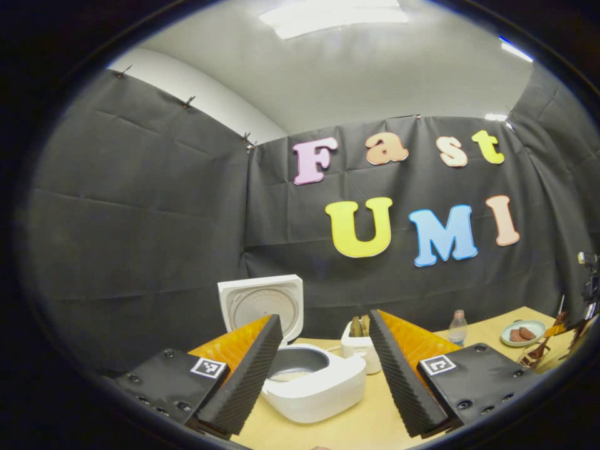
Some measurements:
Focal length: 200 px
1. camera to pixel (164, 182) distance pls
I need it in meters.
Roughly 0.816 m.
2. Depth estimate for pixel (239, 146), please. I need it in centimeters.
About 137.6 cm from the camera.
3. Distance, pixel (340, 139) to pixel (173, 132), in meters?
Close to 1.030 m.
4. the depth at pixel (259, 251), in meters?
About 1.165 m from the camera.
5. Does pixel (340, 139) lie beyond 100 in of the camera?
no
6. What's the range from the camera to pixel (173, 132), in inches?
Somewhere near 33.6 in.
